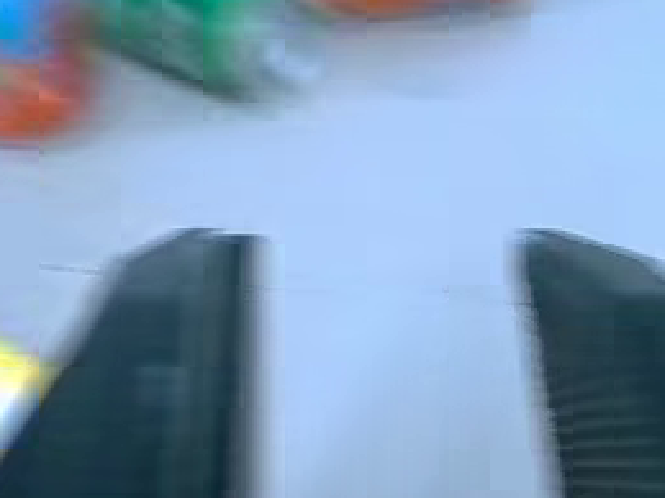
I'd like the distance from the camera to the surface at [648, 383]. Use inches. 2.8 in
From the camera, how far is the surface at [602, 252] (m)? 0.092 m
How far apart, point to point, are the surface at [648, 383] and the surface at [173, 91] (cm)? 36.4 cm
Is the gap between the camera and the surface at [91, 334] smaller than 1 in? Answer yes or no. no
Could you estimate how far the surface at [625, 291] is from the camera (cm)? 8.0 cm
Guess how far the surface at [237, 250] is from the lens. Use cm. 8.5 cm
